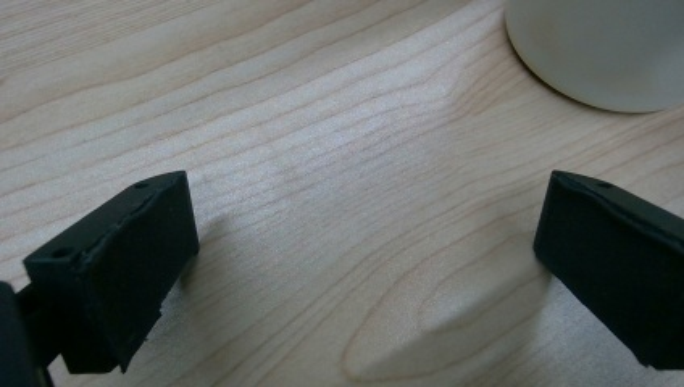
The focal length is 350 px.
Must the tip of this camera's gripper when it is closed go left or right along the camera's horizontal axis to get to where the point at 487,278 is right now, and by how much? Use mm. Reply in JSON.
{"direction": "right", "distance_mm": 29}

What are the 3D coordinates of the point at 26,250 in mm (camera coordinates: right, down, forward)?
(-85, 15, 93)

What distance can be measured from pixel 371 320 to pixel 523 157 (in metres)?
0.067

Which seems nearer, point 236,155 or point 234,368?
point 234,368

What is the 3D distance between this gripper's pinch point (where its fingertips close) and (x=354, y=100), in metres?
0.032

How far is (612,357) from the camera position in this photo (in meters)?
0.086

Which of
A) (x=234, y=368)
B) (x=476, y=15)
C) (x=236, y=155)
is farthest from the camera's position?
(x=476, y=15)

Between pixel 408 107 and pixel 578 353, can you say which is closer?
pixel 578 353

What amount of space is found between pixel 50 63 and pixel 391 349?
0.455 ft

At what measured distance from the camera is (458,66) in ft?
0.388

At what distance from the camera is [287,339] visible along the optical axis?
0.282 feet

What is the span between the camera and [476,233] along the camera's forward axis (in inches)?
3.83

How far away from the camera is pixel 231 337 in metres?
0.086

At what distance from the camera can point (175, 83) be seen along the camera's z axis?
113mm

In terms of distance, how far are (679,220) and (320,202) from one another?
0.250ft

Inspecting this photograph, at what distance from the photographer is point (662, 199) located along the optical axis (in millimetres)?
102

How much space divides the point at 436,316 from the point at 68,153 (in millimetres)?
115

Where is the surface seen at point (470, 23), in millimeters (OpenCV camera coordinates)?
(46, -62, 126)

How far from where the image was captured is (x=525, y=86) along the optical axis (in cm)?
11.6

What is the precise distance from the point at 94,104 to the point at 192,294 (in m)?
0.070

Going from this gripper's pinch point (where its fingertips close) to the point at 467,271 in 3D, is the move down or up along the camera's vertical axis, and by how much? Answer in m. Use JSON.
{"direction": "down", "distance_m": 0.019}

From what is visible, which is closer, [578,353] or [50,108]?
[578,353]

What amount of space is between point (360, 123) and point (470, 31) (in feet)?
0.183

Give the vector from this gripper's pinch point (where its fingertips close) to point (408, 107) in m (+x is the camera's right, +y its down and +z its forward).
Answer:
(0.011, -0.030, 0.000)

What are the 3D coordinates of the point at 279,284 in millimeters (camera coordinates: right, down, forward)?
(-16, 24, 91)

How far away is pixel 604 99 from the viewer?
10.8cm

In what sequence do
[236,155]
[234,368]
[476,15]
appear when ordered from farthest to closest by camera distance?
[476,15], [236,155], [234,368]
